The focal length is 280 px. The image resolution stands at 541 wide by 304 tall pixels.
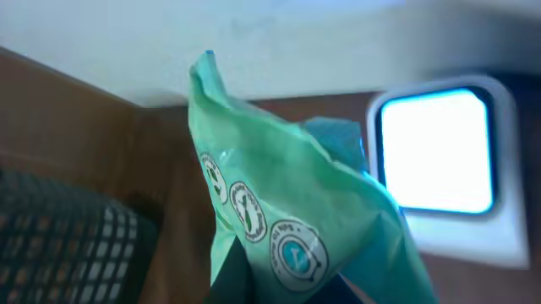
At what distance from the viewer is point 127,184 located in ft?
2.275

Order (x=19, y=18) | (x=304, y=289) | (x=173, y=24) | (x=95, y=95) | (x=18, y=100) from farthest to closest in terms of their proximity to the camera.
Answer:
(x=95, y=95)
(x=18, y=100)
(x=19, y=18)
(x=173, y=24)
(x=304, y=289)

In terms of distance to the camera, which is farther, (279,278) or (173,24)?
(173,24)

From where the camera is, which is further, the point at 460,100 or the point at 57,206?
the point at 57,206

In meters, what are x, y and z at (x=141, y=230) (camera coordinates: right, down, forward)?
(-0.234, 0.147, 0.506)

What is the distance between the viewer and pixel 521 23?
18.8 centimetres

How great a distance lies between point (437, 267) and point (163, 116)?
0.621 metres

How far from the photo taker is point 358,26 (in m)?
0.226

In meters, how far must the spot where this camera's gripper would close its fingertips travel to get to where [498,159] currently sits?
0.181

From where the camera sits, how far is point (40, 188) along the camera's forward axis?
0.422 m

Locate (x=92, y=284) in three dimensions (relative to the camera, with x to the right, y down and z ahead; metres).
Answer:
(-0.284, 0.216, 0.440)

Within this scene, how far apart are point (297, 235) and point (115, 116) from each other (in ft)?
2.474

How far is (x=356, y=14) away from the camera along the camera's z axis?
21.5 cm

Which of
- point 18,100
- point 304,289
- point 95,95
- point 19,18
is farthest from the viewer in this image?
point 95,95

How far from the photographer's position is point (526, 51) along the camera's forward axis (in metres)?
0.208

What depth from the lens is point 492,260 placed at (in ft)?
0.642

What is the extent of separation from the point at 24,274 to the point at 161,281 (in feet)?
0.621

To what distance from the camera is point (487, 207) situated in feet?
0.609

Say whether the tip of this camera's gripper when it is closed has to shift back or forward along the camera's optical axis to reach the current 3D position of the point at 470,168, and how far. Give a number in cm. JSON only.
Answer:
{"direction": "forward", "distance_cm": 9.2}

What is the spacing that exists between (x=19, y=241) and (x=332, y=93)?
0.474m

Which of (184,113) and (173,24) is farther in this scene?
(184,113)

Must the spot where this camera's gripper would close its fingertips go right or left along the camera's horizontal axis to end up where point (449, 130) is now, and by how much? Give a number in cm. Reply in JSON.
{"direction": "right", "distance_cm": 12.8}

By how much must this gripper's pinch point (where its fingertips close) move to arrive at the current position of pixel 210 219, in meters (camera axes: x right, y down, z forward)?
(-0.092, 0.076, 0.342)

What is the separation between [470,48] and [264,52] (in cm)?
18.8

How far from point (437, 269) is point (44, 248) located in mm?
500

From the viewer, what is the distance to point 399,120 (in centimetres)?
21.4

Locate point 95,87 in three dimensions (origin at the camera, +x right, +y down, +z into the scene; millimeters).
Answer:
(-411, -152, 649)
